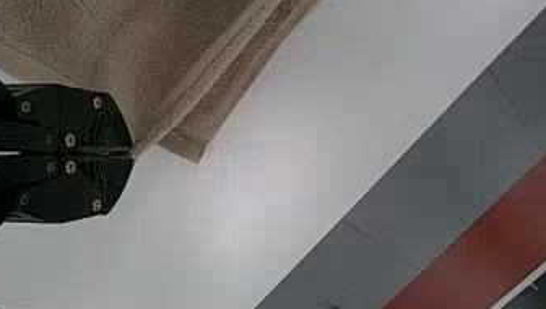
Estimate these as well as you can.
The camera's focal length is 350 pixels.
**Question:** How far does the camera sit from the towel seen at (112, 31), in feet? Leave out the unit.
**Answer:** 0.7

**Question:** Could you tell me how far apart pixel (470, 166) and the towel seen at (112, 31) really are, in feet? Leave out the unit.
**Answer:** 5.7

**Question:** Which is closer: pixel (504, 173), pixel (95, 288)?
**Answer:** pixel (95, 288)

